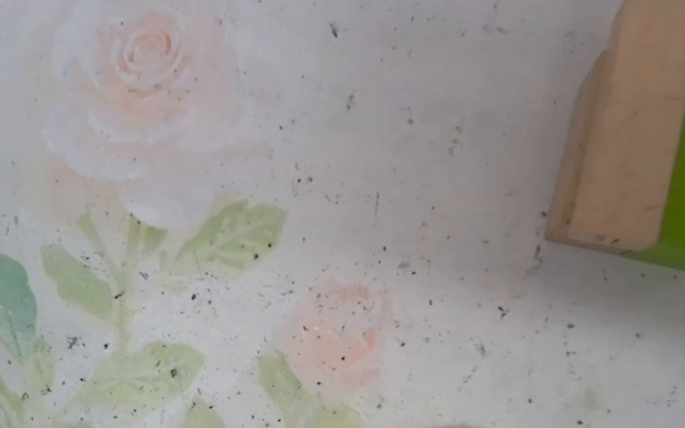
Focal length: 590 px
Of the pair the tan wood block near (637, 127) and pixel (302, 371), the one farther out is pixel (302, 371).
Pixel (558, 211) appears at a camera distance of 232 millimetres.
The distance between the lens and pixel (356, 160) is 266 millimetres.
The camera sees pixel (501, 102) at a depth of 265 millimetres.
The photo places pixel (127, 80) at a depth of 285 millimetres.
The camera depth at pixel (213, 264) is 262 millimetres.
